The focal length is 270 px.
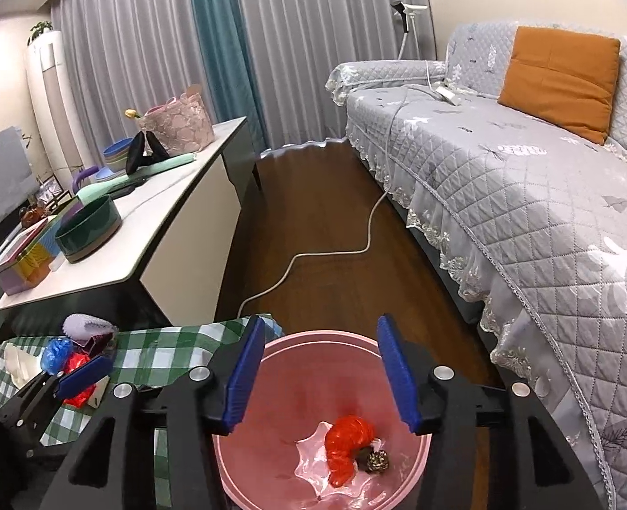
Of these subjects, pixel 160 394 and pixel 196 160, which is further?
pixel 196 160

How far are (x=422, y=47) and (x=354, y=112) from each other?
1088mm

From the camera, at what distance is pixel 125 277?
0.28m

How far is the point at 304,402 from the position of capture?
0.40m

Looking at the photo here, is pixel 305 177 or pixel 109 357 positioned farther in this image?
pixel 305 177

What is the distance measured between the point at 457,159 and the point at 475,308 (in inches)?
12.20

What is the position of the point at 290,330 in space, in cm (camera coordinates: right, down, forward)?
(-5.9, 19.4, 68.7)

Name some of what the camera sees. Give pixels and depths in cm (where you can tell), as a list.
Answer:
- dark scrunchie [375, 459]: 34.0 cm
- pink bin [249, 497]
- red plastic bag [345, 444]: 37.1 cm

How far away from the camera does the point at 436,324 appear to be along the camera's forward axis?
612mm

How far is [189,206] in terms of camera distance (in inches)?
19.60

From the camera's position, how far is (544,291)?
0.26m

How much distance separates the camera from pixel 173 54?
4.629ft

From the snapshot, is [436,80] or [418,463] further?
[436,80]

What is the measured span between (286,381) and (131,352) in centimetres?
23.0

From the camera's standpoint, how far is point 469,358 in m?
0.52

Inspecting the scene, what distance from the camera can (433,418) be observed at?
0.202 ft

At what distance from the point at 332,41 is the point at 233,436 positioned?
2.17 m

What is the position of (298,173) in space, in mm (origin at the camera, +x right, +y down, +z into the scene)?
(-86, -468, 1533)
